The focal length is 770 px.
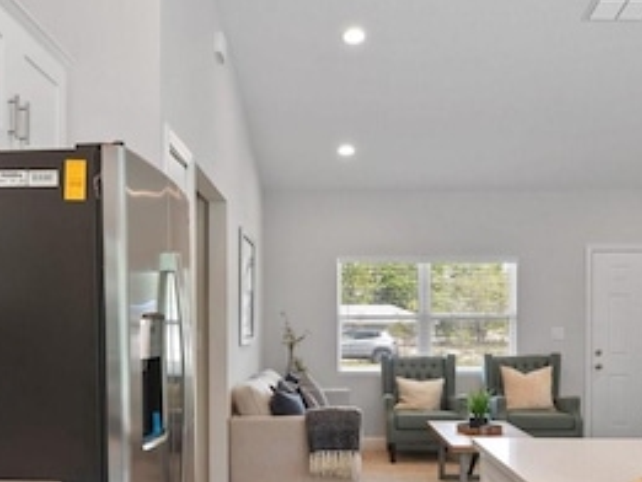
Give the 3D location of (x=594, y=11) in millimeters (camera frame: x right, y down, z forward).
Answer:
(1747, -1439, 5234)

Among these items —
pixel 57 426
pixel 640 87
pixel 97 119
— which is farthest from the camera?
pixel 640 87

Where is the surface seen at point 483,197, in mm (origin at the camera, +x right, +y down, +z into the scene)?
(1707, -412, 8292)

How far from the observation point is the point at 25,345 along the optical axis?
1847 mm

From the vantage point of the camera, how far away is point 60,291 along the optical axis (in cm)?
186

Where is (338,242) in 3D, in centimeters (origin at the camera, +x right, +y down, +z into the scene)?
(17, 5, 819)

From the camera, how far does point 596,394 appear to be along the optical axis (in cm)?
800

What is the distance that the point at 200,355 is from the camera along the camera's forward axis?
15.9 ft

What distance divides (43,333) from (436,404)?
5.91m

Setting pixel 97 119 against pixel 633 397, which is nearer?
pixel 97 119

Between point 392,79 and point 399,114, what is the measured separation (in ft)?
1.91

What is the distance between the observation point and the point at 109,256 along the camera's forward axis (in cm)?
188

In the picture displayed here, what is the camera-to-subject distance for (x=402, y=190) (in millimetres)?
8244

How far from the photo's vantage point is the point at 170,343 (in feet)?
7.25

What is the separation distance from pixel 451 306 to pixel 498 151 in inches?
69.2

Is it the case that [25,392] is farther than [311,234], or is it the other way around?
[311,234]

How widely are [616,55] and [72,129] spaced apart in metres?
4.23

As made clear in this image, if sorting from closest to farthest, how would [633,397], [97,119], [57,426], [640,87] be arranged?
[57,426], [97,119], [640,87], [633,397]

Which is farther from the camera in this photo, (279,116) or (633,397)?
(633,397)

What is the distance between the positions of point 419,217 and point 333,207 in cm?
92

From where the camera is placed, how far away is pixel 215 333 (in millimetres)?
5048

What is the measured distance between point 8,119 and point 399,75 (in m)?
4.04

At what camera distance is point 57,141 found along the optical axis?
2814 mm
